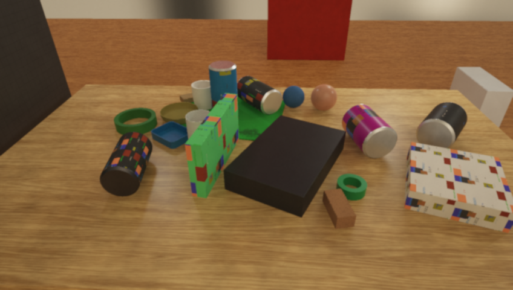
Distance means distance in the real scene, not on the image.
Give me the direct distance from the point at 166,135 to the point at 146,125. 55 mm
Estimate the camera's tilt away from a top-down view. 57 degrees
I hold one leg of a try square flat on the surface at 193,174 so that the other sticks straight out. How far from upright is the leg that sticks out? 90 degrees
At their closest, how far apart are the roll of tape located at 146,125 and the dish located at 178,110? 10 mm
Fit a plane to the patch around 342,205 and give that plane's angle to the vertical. 90 degrees
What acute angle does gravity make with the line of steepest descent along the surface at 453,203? 0 degrees
